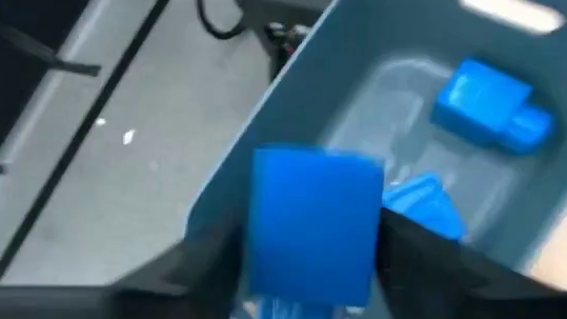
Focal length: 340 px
Jaw opening for the blue block at pixel [315, 230]?
1.3 inches.
What's the z-distance of the blue block at pixel [315, 230] from the camera?
3.5 inches.
